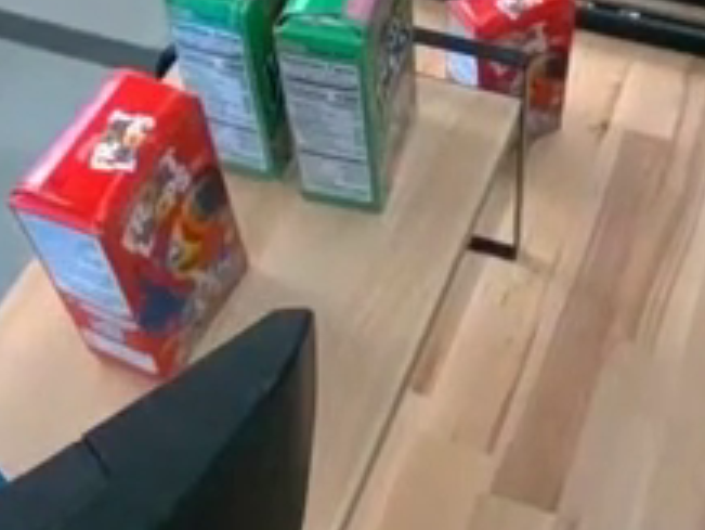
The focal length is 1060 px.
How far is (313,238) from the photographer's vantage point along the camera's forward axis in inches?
20.55

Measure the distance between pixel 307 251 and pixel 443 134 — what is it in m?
0.100

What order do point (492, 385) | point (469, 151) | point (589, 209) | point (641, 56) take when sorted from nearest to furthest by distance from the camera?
point (469, 151) < point (492, 385) < point (589, 209) < point (641, 56)

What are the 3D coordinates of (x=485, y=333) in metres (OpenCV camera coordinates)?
(0.084, 0.041, 0.654)

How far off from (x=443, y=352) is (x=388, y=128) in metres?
0.188

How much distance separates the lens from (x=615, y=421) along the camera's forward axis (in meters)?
0.610

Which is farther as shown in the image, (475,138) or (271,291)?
(475,138)

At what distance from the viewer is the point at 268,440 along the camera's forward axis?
0.287 feet

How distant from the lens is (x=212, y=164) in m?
0.450

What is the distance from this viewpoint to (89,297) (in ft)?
1.438

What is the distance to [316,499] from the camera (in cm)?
44.7

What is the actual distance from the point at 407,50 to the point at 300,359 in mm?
433

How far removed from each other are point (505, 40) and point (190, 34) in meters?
0.242

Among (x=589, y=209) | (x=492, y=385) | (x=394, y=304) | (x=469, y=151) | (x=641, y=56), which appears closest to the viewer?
(x=394, y=304)

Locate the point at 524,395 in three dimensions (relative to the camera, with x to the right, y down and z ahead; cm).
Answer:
(10.3, 7.6, 62.6)

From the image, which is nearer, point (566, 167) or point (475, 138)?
point (475, 138)

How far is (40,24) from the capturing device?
2104mm

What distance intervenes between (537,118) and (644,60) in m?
0.121

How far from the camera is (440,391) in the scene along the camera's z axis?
0.633m

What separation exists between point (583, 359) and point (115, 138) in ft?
1.124

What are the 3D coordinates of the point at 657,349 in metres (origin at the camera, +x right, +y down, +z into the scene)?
(0.187, 0.051, 0.633)

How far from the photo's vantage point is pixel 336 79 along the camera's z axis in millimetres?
454
